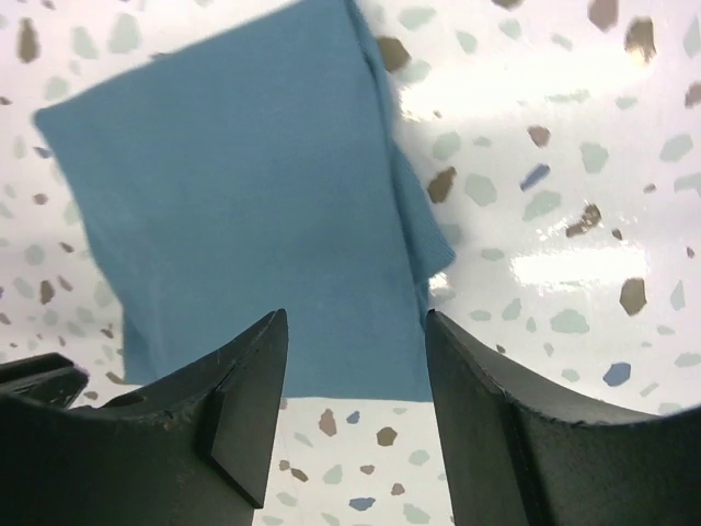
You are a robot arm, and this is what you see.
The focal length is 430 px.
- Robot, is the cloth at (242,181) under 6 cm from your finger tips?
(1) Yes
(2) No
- (2) No
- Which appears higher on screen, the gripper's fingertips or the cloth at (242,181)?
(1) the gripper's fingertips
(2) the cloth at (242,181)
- (2) the cloth at (242,181)
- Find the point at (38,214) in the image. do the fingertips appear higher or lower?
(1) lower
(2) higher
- (1) lower
